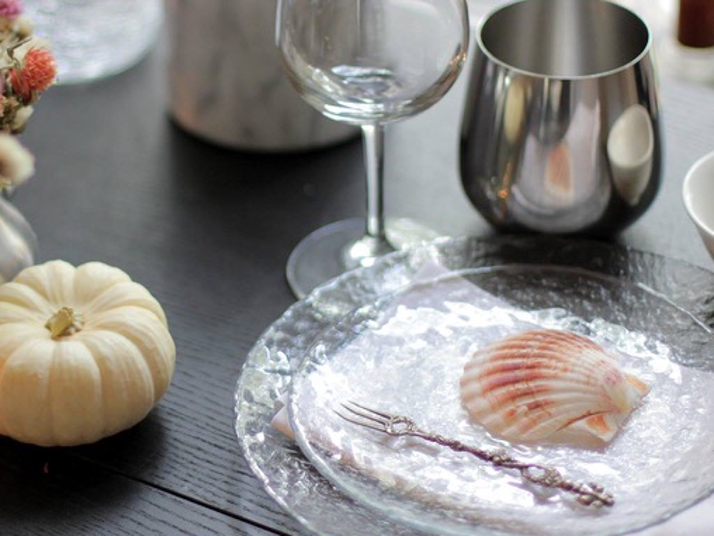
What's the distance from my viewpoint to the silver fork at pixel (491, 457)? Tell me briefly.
Roughly 88.8 cm from the viewpoint.
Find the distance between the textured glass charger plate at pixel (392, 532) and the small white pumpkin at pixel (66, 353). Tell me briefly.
Looks like 16.9 cm.
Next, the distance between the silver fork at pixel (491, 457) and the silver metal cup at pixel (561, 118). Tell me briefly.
approx 19.1 cm
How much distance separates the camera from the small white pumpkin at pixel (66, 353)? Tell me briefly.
Estimated at 92.0 cm.
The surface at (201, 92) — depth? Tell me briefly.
Estimated at 116.5 cm.
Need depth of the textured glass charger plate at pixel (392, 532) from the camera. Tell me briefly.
The depth is 86.8 cm.
